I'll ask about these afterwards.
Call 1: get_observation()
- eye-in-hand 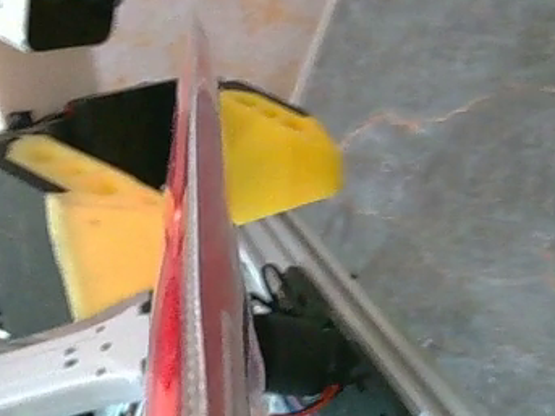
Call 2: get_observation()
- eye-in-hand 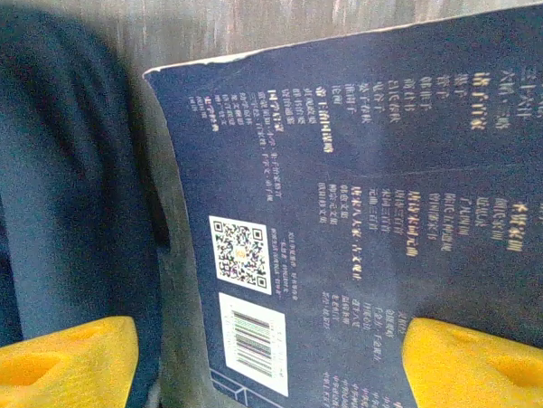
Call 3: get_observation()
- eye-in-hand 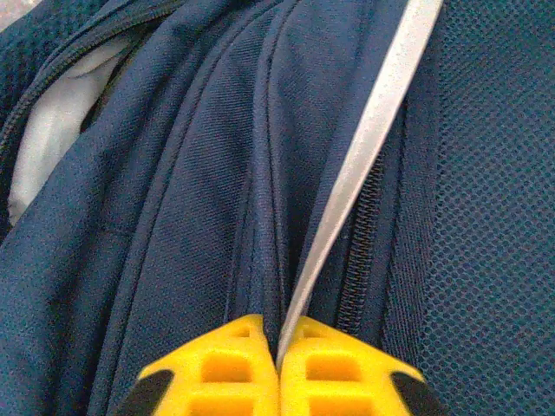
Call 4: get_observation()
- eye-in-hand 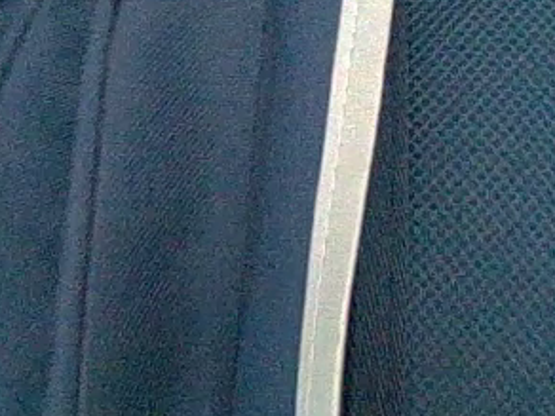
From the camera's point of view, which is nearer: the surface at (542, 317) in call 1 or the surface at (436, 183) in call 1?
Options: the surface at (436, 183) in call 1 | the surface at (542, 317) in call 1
the surface at (542, 317) in call 1
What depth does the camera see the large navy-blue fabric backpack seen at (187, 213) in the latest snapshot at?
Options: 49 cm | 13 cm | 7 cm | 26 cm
13 cm
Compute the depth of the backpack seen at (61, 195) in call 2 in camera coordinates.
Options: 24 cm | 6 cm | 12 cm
12 cm
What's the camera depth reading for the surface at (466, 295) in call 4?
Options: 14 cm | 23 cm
14 cm
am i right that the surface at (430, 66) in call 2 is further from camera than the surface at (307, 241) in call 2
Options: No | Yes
No
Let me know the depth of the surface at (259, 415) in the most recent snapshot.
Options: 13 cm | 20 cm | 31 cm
13 cm
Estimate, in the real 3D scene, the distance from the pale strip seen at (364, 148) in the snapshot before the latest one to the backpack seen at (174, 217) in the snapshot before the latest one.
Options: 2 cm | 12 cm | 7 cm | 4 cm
7 cm
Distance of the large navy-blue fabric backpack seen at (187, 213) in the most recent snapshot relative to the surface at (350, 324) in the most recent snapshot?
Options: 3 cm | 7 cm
3 cm
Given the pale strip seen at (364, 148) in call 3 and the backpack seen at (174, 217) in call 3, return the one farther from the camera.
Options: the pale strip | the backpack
the backpack
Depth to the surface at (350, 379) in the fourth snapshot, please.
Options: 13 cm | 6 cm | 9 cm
13 cm
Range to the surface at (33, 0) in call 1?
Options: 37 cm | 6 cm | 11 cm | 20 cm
20 cm
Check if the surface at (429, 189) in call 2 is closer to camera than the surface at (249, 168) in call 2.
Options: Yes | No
Yes
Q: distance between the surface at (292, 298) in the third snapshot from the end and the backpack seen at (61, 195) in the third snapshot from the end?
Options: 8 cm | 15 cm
8 cm
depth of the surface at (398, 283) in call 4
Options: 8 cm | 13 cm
13 cm
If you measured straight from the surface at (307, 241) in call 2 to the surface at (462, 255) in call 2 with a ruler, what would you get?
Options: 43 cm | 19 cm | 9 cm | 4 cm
4 cm
